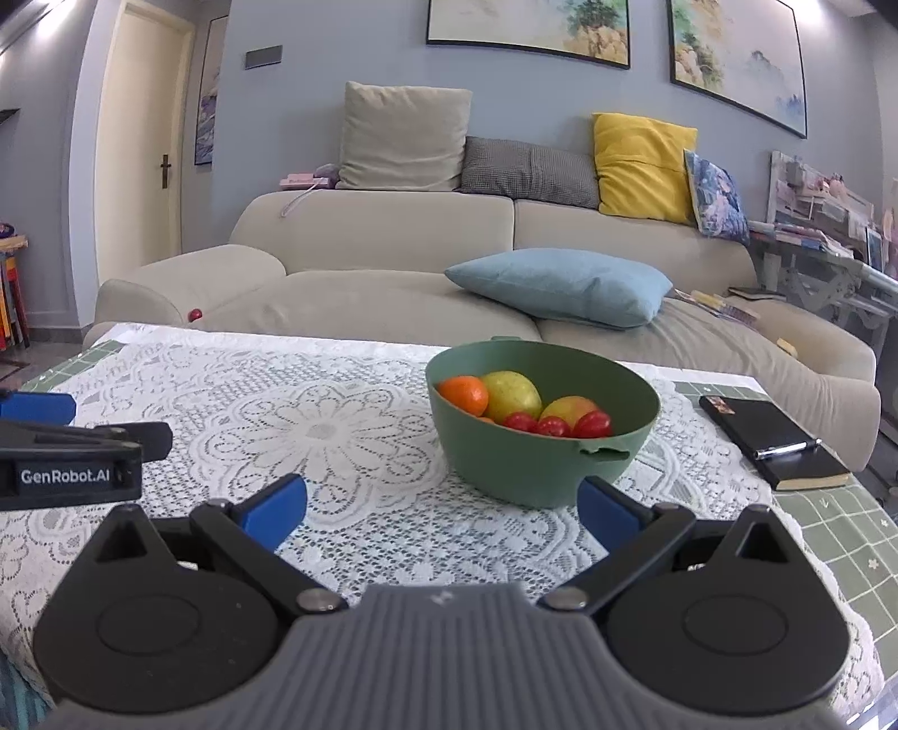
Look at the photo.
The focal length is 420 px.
Input: Is the red cherry tomato at <594, 424>'s center x pixel coordinate greater than the black notebook at <756, 427>'s? Answer in JSON.
Output: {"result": "no"}
Input: If the red cherry tomato at <594, 424> were turned to face the black notebook at <756, 427>, would it be facing to the left or right in the photo? Answer in JSON.
Output: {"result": "right"}
